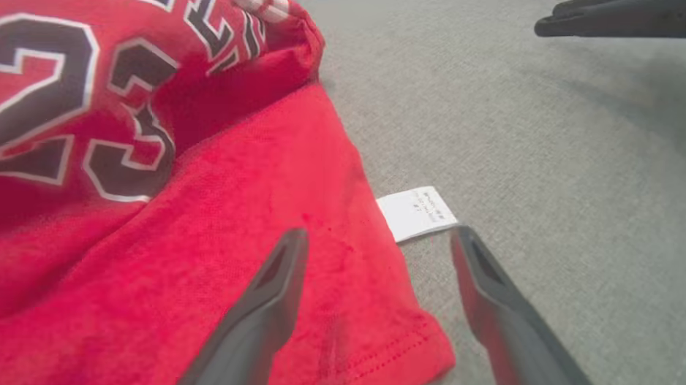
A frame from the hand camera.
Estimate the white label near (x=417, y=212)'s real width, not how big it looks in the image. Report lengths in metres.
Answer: Roughly 0.03 m.
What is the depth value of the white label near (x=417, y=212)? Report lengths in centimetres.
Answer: Roughly 17 cm.
